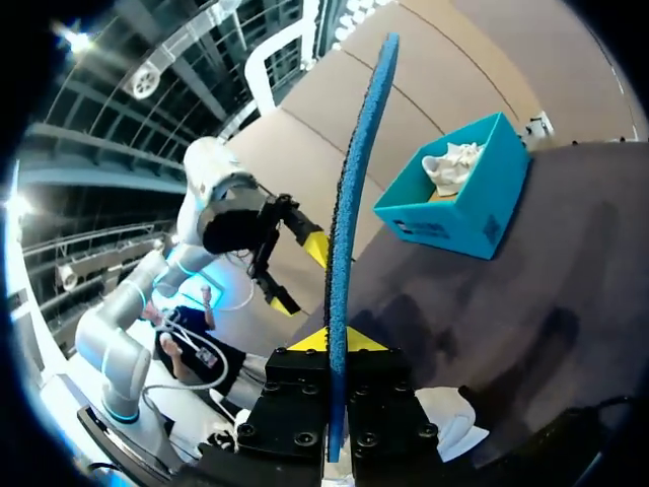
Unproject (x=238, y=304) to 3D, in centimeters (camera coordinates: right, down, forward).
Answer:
(-92.6, 51.2, 178.4)

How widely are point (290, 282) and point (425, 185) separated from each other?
1448mm

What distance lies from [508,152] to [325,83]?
1751 millimetres

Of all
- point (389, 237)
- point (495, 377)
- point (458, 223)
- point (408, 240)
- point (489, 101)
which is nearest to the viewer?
point (495, 377)

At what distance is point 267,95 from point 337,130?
4.496 metres

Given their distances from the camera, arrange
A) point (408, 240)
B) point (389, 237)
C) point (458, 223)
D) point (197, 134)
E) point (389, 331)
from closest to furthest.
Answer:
1. point (458, 223)
2. point (389, 331)
3. point (408, 240)
4. point (389, 237)
5. point (197, 134)

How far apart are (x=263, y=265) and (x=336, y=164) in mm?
1600

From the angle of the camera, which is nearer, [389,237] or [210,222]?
[210,222]

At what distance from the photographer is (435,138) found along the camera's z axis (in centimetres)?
157.8

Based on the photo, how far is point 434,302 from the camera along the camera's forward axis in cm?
37.9

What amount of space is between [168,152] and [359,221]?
600.0 cm

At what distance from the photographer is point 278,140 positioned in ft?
4.986

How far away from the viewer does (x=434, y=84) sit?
1284 mm

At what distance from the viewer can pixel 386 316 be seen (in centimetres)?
47.9

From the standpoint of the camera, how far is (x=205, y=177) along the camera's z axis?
27.5 centimetres

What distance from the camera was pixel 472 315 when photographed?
0.287 metres

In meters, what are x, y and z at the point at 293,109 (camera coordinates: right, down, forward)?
(-0.401, -1.253, 1.575)

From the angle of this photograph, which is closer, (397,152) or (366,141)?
(366,141)

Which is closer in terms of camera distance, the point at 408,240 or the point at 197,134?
the point at 408,240

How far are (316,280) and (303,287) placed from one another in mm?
150

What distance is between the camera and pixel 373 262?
28.98 inches

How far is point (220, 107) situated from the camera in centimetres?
434.9

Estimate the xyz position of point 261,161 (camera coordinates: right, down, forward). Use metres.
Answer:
(-0.586, -0.665, 1.444)
